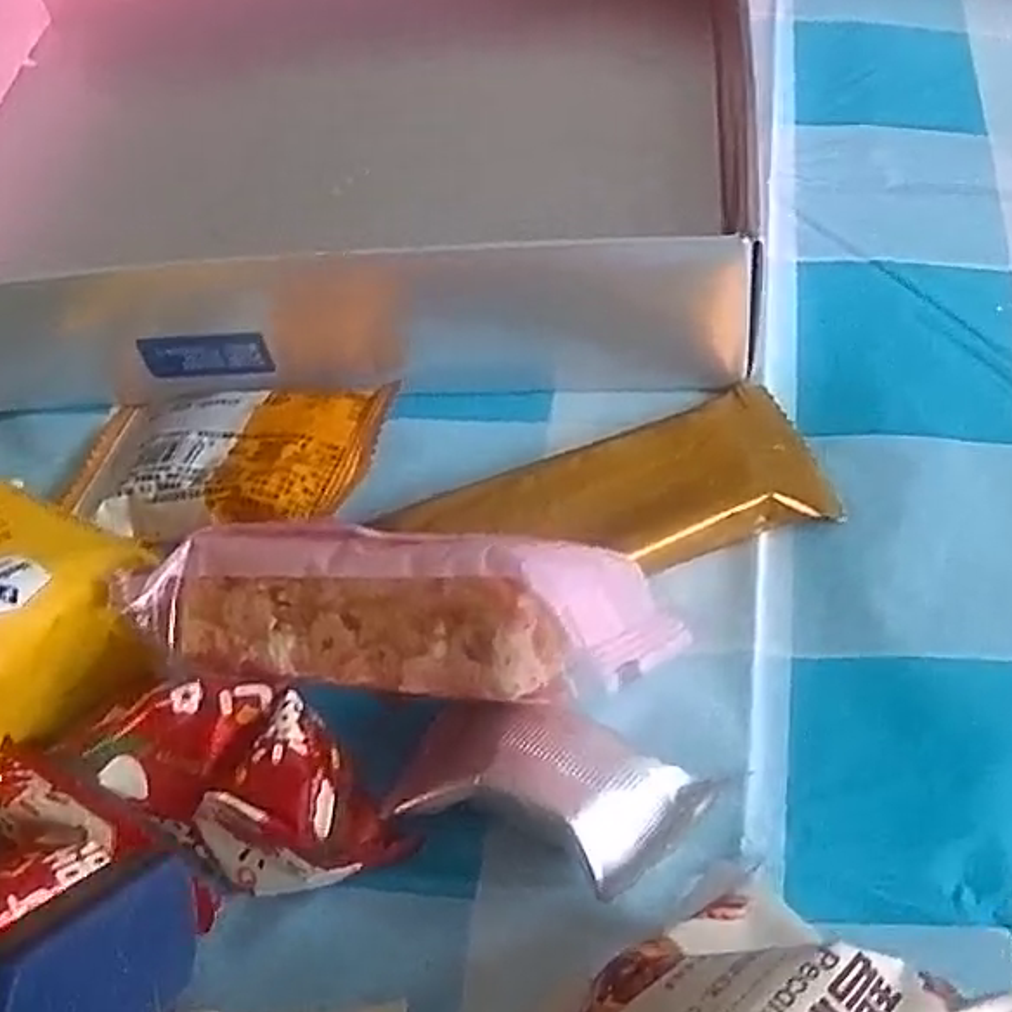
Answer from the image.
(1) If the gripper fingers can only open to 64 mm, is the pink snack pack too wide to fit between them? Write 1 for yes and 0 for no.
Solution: 0
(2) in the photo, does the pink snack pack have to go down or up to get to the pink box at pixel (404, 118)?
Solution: Up.
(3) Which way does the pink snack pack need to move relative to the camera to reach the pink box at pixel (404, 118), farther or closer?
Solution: Farther.
